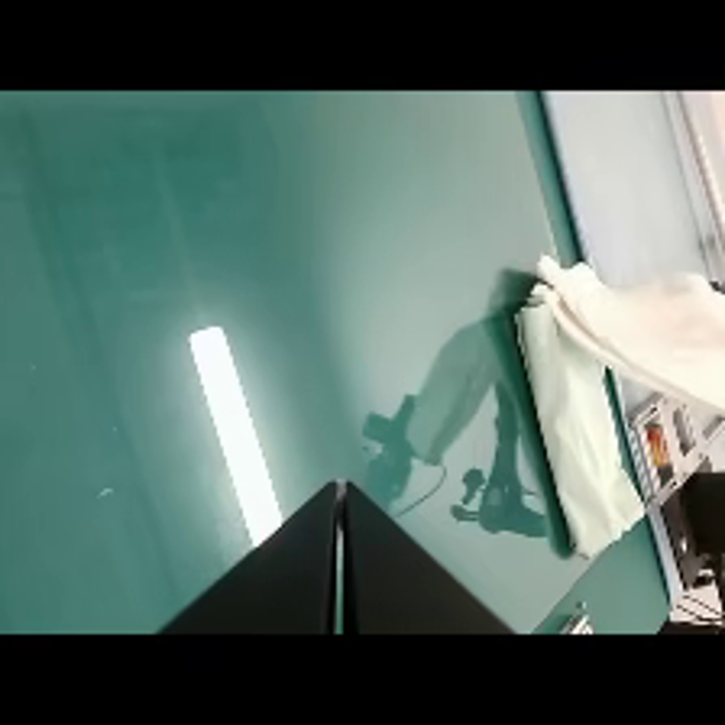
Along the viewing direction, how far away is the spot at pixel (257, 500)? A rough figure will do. ~25 inches.
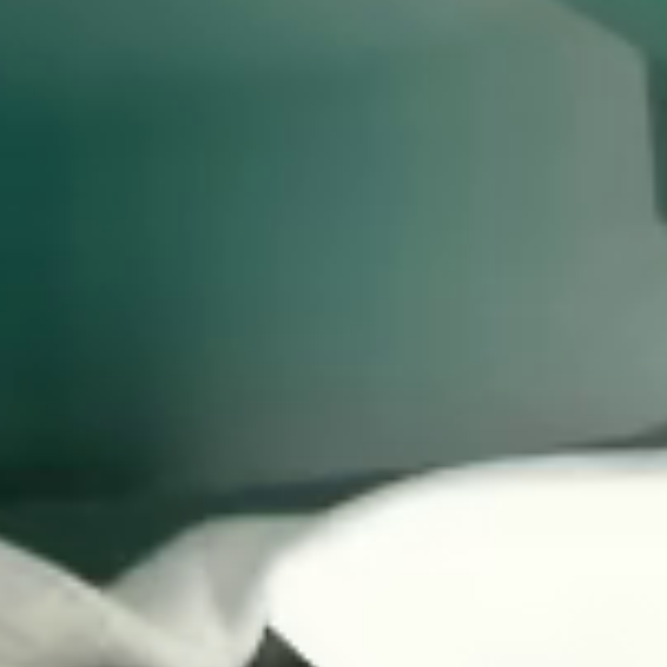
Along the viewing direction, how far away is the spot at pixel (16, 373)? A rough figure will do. ~14 inches.
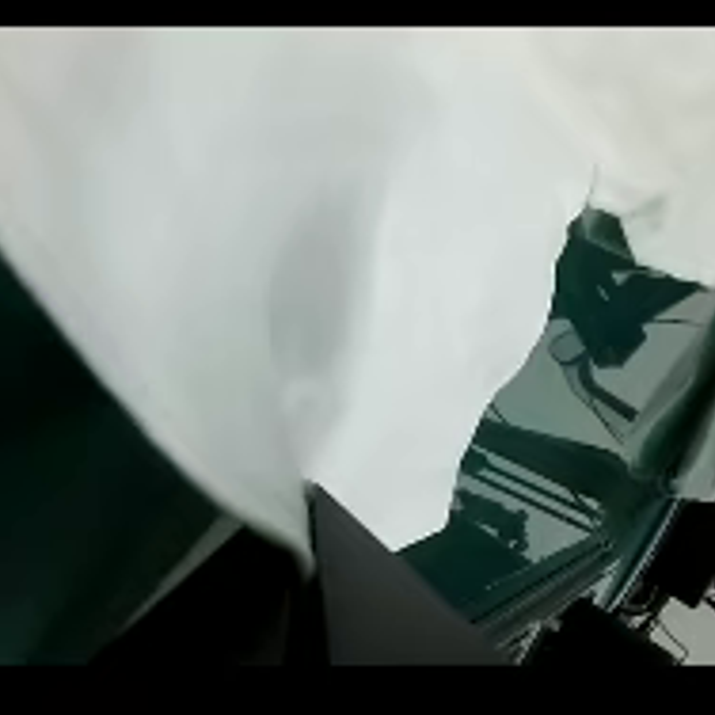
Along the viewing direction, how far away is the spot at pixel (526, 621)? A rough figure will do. ~22 inches.
